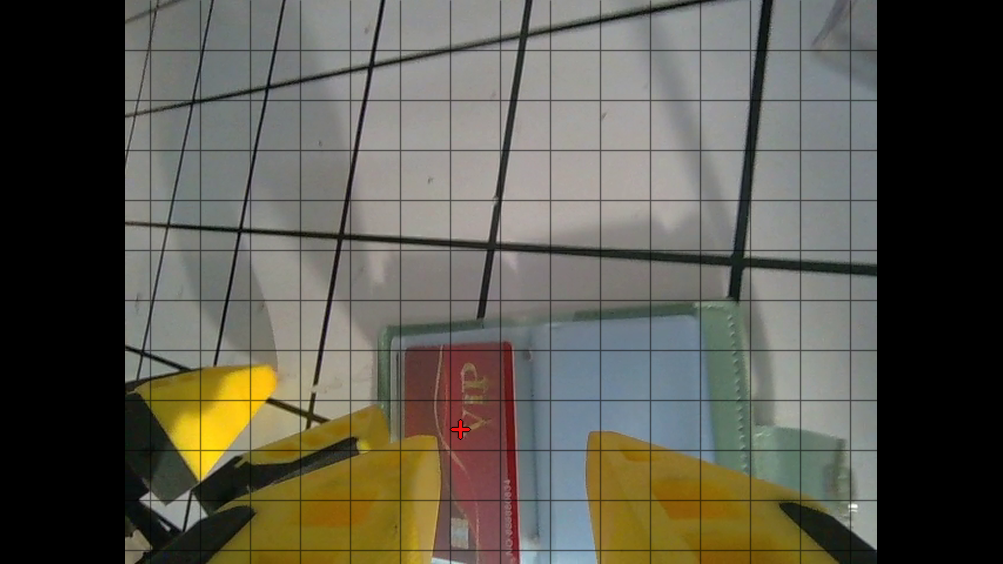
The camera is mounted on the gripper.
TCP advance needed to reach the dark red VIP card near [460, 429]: 7.6 centimeters
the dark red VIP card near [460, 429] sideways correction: left: 1.9 centimeters
